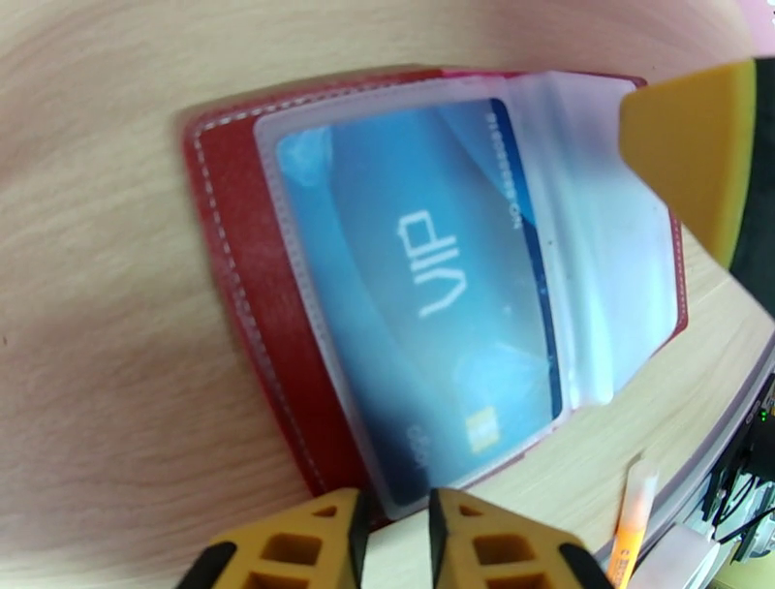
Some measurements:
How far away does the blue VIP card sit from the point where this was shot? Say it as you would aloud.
Eighty-one millimetres
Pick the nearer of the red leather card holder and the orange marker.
The red leather card holder
